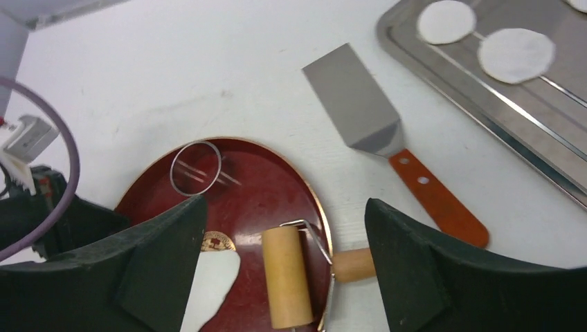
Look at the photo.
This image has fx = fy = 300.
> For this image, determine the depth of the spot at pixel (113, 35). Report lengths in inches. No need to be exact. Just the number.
22
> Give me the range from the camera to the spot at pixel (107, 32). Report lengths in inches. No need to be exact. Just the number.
22
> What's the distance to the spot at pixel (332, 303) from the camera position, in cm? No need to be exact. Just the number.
31
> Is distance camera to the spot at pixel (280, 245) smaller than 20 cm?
No.
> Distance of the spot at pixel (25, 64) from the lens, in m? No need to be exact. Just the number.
0.61
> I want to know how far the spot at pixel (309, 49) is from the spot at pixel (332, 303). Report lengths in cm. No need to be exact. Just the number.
32
